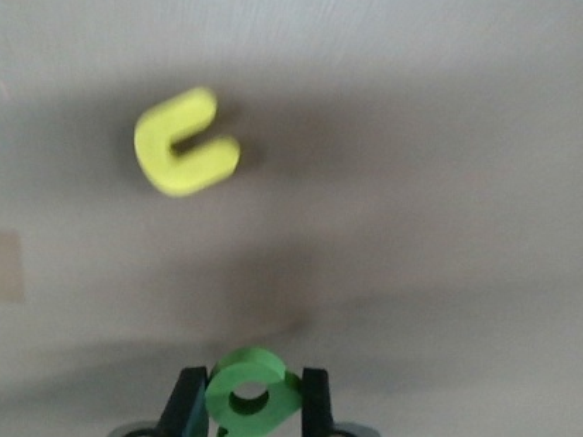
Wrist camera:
### Depth of the point at (438, 179) from the viewer (inches)? Leave out the unit.
6.1

### Need depth of the point at (428, 48) from the camera. (in inches) Leave out the unit.
5.7

### Give me the direct distance from the point at (350, 302) to the point at (438, 179). (in inches) Leave out the unit.
1.8

### In this image, is the point at (394, 227) over 5 inches away from the camera?
Yes.

